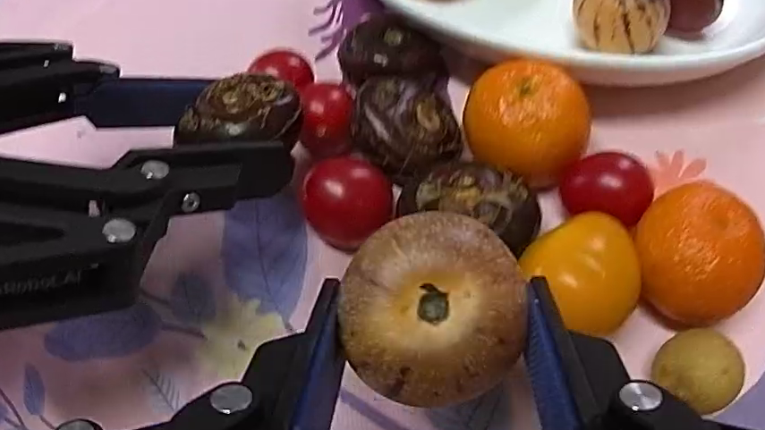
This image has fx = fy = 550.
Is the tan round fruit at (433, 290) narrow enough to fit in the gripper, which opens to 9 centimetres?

Yes.

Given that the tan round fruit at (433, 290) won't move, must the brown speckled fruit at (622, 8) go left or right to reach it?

left

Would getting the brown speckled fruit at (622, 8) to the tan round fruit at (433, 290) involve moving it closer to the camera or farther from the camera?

closer

